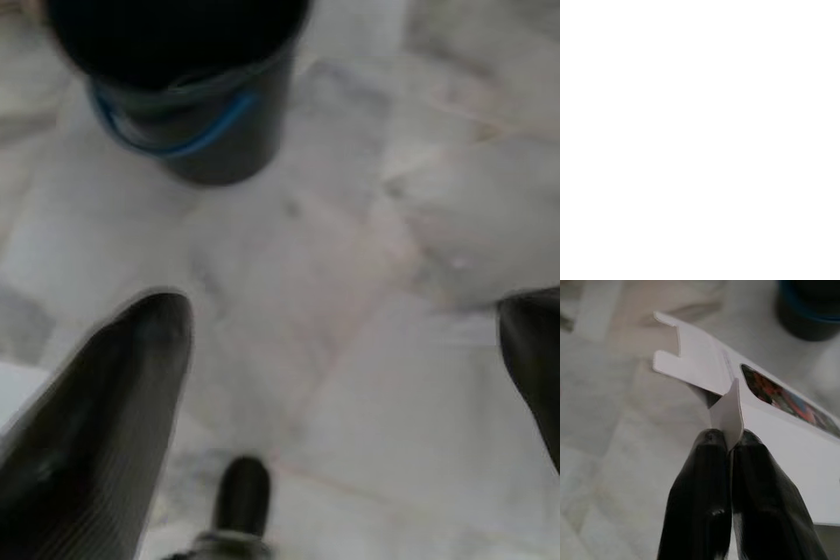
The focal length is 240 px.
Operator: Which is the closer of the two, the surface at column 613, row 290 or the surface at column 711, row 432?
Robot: surface at column 711, row 432
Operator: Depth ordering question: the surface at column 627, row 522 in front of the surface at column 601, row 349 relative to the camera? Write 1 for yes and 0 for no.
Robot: 1
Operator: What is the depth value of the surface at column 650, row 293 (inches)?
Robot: 32.6
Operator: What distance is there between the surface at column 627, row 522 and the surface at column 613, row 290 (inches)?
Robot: 30.8
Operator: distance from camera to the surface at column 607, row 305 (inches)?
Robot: 33.3
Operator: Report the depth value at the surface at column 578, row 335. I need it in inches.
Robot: 33.3
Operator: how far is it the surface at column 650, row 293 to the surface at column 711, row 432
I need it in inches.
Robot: 35.0
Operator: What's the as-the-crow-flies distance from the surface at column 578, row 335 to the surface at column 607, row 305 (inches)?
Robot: 5.9
